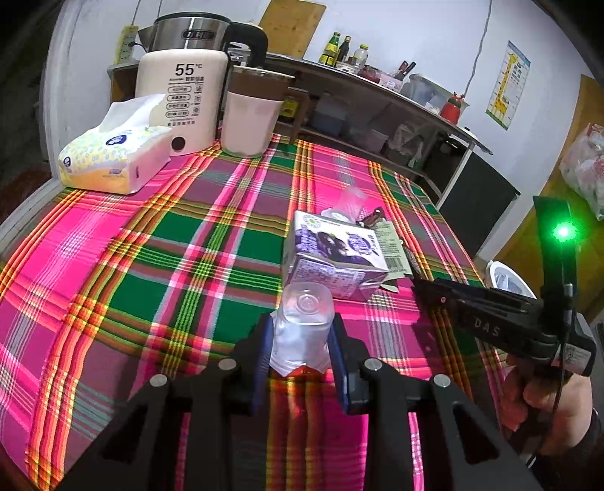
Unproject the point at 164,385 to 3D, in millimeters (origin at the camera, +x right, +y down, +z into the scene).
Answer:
(-46, 43, 62)

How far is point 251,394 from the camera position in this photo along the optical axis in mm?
65

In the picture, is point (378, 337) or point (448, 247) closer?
point (378, 337)

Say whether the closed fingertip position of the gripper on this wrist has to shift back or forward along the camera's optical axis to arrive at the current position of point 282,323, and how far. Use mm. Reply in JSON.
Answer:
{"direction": "back", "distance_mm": 22}

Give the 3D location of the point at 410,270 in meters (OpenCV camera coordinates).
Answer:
(0.098, 0.010, 0.187)

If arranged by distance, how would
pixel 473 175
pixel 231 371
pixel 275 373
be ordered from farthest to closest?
1. pixel 473 175
2. pixel 275 373
3. pixel 231 371

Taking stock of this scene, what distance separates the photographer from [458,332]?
181mm

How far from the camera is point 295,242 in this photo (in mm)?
150

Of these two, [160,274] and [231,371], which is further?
[160,274]

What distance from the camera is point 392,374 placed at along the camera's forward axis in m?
0.07

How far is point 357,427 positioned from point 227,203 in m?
0.22

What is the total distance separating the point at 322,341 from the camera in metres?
0.11

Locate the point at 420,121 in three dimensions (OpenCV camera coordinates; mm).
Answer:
(583, -662, 857)

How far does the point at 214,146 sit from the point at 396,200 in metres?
0.30

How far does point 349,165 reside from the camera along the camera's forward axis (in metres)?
0.40

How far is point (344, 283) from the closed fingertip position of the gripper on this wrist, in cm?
4.4

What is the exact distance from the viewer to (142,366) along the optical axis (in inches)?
3.79

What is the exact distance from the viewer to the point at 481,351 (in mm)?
169

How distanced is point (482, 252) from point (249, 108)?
69.14 inches

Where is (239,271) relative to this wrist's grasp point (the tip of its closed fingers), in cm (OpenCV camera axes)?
(-4.3, -2.6, 3.5)

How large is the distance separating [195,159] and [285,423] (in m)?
0.30

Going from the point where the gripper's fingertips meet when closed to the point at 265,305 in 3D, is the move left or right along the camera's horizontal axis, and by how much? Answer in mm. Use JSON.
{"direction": "left", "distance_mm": 21}

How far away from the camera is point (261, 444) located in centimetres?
8.9

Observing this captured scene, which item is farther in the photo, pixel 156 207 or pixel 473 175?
pixel 473 175

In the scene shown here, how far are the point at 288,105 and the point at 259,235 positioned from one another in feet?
3.49

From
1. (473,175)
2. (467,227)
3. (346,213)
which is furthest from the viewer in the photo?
(467,227)

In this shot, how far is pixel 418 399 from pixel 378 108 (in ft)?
4.49
